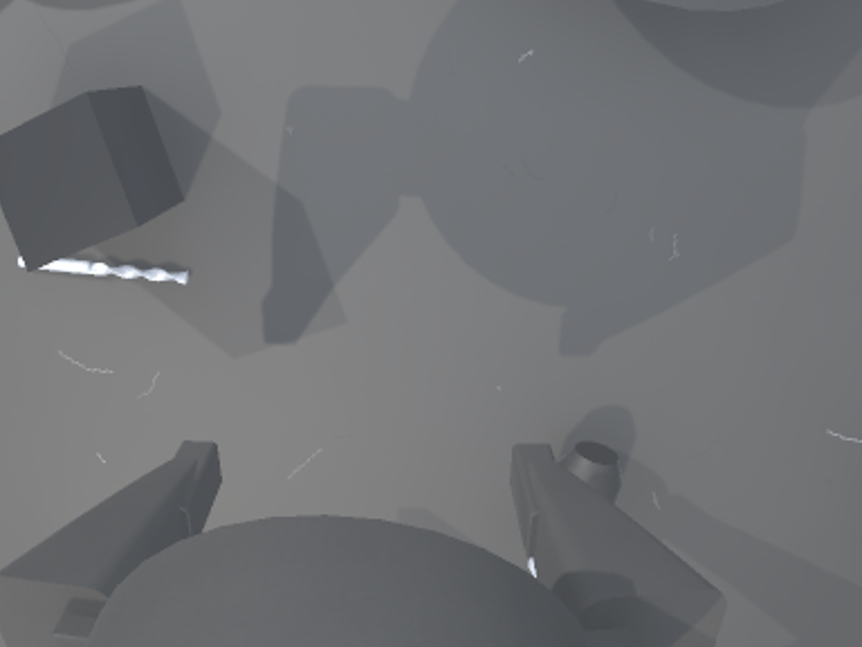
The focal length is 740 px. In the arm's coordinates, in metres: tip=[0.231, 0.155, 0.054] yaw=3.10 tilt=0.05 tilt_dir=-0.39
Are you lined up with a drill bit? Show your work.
Drill bit: at (111, 270)
Where the gripper would land: (375, 401)
Error right in the picture ≈ -0.075 m
Error up in the picture ≈ 0.039 m
Picture right, in the arm's axes = (cos(yaw), sin(yaw)) = (cos(3.10), sin(3.10)) = (-0.999, 0.042)
Picture up, in the arm's axes = (-sin(yaw), cos(yaw)) = (-0.042, -0.999)
Move = error right * picture right + error up * picture up = -0.075 * (-0.999, 0.042) + 0.039 * (-0.042, -0.999) = (0.073, -0.042) m
New position = tip + move = (0.231, 0.155) + (0.073, -0.042) = (0.304, 0.113) m
Length of the move = sqrt(0.073^2 + (-0.042)^2) = 0.084 m
Lined up (within 0.02 m)? 0.084 >= 0.02, so no
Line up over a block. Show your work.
Block: at (81, 174)
Where the gripper would land: (375, 401)
Error right in the picture ≈ -0.065 m
Error up in the picture ≈ 0.070 m
Picture right, in the arm's axes = (cos(yaw), sin(yaw)) = (cos(3.10), sin(3.10)) = (-0.999, 0.042)
Picture up, in the arm's axes = (-sin(yaw), cos(yaw)) = (-0.042, -0.999)
Move = error right * picture right + error up * picture up = -0.065 * (-0.999, 0.042) + 0.070 * (-0.042, -0.999) = (0.062, -0.073) m
New position = tip + move = (0.231, 0.155) + (0.062, -0.073) = (0.293, 0.082) m
Length of the move = sqrt(0.062^2 + (-0.073)^2) = 0.096 m
Lined up before the move (within 0.02 m)? 0.096 >= 0.02, so no
